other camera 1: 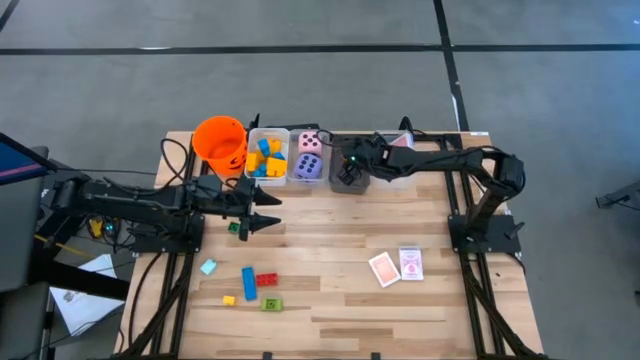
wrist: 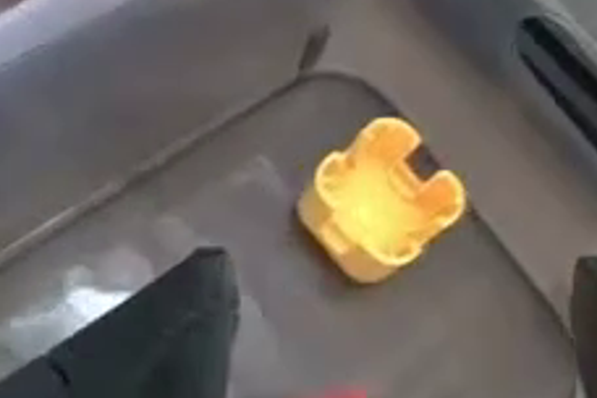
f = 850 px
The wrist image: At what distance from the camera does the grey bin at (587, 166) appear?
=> About 21.3 cm
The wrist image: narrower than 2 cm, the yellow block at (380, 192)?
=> No
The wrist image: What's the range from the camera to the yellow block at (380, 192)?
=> About 21.8 cm
